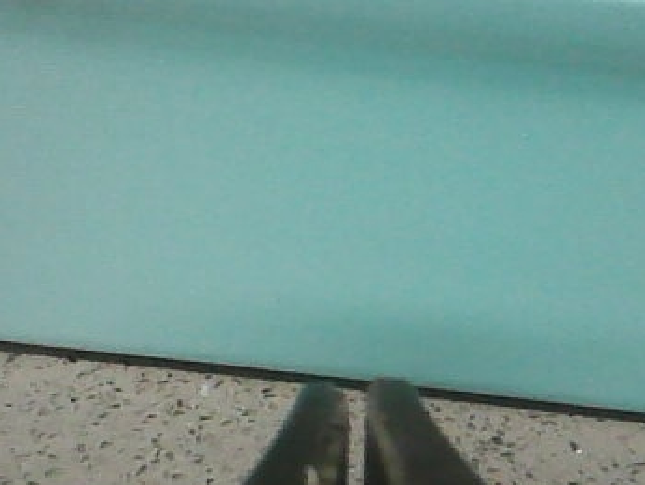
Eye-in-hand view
The camera sees the surface at 312,75 at a depth of 18 cm.
The surface at 215,157 has a depth from the camera of 19 cm.
The distance between the lens and the surface at 13,178 is 20 cm.
In the real scene, the surface at 25,157 and the surface at 450,187 are separated by 9 cm, point to point.
As the crow flies, the surface at 84,342 to the surface at 312,75 is 9 cm.
The additional distance from the camera to the surface at 84,342, beyond the surface at 450,187, is 4 cm.
A string stretched from the surface at 60,334 to the surface at 13,178 would measure 5 cm.
